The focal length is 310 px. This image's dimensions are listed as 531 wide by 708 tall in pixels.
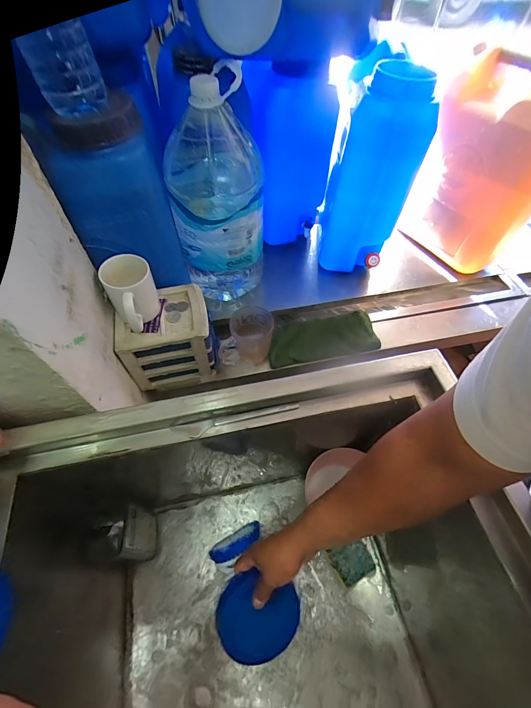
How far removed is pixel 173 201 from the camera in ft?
1.94

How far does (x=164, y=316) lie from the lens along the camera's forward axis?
1.974ft

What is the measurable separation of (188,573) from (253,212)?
0.76 m

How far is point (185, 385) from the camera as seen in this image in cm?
70.1

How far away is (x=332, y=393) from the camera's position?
430 millimetres

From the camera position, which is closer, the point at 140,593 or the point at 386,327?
the point at 140,593

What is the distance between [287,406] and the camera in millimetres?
424

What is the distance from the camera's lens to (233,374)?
28.11 inches

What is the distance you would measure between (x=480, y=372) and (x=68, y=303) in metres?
0.47

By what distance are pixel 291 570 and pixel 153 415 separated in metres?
0.27

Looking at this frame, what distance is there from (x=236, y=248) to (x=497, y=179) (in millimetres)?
647

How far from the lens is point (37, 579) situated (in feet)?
1.87

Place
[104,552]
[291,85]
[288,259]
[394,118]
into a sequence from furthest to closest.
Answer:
[288,259]
[291,85]
[394,118]
[104,552]

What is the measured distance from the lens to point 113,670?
562mm

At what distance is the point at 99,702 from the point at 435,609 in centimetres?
63.7

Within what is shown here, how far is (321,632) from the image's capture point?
0.60m

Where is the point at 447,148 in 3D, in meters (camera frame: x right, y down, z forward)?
(0.441, -0.498, 0.757)

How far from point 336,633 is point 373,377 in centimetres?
53.1

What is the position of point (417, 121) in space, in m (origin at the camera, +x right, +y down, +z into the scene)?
(0.292, -0.448, 0.602)

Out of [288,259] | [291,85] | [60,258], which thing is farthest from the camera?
[288,259]

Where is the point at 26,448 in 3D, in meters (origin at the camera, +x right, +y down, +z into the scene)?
(-0.285, 0.113, 0.373)

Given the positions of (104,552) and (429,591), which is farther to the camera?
(429,591)

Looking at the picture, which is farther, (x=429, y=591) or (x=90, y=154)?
(x=429, y=591)
